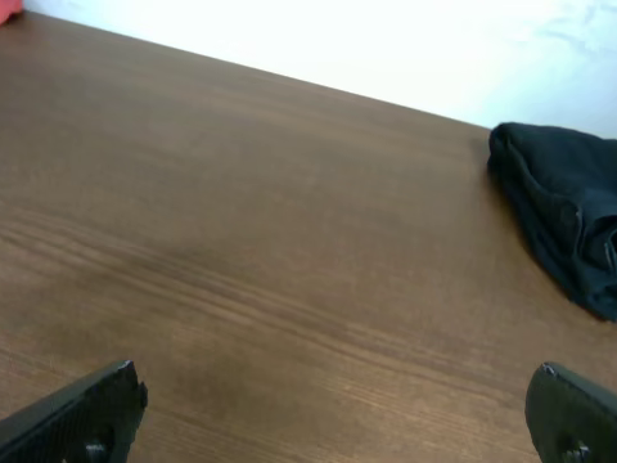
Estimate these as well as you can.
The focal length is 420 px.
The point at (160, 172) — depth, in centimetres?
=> It's roughly 39.9 cm from the lens.
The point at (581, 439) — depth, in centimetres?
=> It's roughly 7.3 cm from the lens.
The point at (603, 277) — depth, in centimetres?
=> It's roughly 31.8 cm from the lens.
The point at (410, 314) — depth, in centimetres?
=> It's roughly 30.4 cm from the lens.
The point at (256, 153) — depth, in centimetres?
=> It's roughly 44.5 cm from the lens.
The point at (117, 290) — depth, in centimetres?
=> It's roughly 29.3 cm from the lens.
